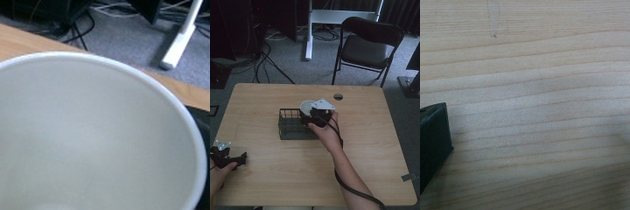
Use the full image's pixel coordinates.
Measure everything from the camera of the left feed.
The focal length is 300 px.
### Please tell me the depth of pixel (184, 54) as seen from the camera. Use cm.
The camera sees pixel (184, 54) at a depth of 164.5 cm.

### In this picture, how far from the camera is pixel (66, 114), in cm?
Pixel (66, 114) is at a depth of 11.4 cm.

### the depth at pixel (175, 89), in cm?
The distance from the camera to pixel (175, 89) is 38.2 cm.

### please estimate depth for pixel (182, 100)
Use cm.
Pixel (182, 100) sits 36.9 cm from the camera.

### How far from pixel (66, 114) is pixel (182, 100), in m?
The real-world distance between pixel (182, 100) and pixel (66, 114) is approximately 0.274 m.

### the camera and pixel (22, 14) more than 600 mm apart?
yes

